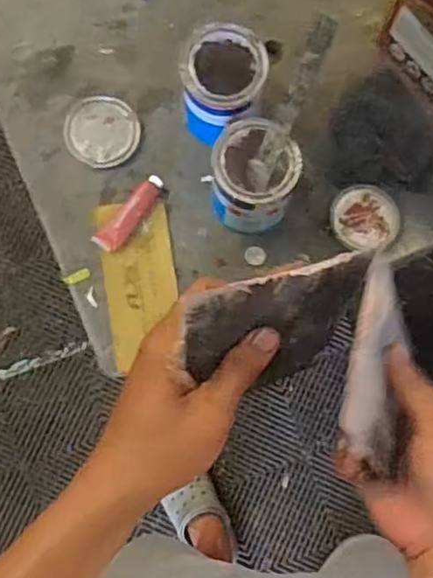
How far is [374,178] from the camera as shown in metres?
0.863

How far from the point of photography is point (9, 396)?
1482 mm

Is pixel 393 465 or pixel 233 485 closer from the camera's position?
pixel 393 465

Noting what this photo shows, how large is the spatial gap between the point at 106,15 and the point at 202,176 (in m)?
0.268

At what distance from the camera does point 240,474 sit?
142.7cm

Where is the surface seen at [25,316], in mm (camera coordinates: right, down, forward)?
(-440, 69, 1500)

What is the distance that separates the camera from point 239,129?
0.808 metres

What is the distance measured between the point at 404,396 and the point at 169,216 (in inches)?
21.98

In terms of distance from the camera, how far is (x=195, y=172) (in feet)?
2.953

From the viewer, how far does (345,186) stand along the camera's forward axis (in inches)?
35.20

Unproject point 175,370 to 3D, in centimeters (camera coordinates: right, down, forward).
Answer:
(-2.3, 4.7, 36.1)

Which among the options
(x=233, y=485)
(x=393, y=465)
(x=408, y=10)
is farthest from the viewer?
(x=233, y=485)

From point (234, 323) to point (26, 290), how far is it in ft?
3.992

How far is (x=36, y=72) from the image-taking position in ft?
2.979

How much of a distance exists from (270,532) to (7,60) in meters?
1.068

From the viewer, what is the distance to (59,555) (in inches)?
13.53

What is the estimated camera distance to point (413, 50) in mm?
881

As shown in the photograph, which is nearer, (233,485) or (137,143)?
(137,143)

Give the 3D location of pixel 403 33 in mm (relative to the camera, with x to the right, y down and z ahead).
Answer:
(248, -334, 878)

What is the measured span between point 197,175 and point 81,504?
0.613 meters

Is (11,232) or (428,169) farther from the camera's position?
(11,232)

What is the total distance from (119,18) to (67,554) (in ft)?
2.601

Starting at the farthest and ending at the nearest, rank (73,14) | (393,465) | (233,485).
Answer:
(233,485)
(73,14)
(393,465)
